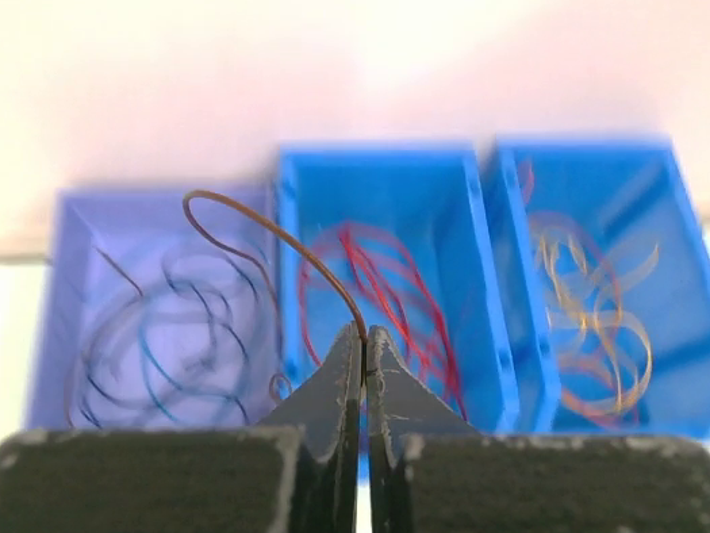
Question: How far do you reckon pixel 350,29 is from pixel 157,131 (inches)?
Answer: 6.2 inches

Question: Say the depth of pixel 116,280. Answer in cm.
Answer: 45.9 centimetres

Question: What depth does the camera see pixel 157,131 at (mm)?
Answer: 367 millimetres

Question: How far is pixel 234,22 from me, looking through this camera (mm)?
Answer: 288 millimetres

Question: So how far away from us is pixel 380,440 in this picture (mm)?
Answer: 73 millimetres

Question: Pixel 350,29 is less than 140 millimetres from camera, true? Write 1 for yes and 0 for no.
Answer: 0

